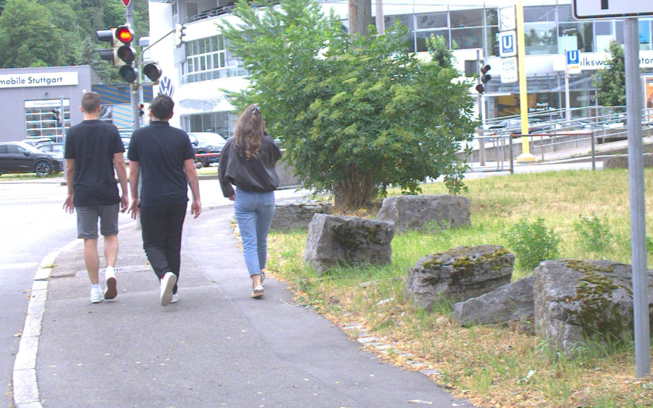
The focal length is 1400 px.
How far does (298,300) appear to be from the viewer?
1162cm

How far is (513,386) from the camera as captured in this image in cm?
781

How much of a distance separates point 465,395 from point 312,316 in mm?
3090

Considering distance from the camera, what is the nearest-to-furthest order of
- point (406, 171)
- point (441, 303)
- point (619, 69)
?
point (441, 303), point (406, 171), point (619, 69)

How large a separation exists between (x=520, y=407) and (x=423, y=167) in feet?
42.6

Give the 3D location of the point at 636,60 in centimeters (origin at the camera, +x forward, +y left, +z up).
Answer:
(7659, -1697, 782)

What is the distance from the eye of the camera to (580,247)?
14.2 metres

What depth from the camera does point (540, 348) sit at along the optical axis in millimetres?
8804

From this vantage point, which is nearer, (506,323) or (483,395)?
(483,395)

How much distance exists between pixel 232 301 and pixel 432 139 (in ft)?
26.2

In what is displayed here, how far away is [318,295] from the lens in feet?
38.2

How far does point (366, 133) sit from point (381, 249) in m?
6.76

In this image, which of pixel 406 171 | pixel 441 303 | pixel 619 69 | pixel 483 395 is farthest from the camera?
pixel 619 69

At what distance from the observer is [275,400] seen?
777 cm

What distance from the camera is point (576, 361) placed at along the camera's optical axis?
7.88 metres

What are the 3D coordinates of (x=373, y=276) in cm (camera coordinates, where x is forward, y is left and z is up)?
(1211, -40, -63)

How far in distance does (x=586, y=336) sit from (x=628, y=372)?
302 millimetres

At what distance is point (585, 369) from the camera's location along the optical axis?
25.6 ft

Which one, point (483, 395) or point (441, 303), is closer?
point (483, 395)

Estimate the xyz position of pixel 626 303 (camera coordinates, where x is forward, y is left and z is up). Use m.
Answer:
(7.96, -1.70, -0.56)

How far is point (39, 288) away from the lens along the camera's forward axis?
47.3 feet

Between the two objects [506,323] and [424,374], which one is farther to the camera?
[506,323]

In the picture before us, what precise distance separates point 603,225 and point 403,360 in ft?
25.1
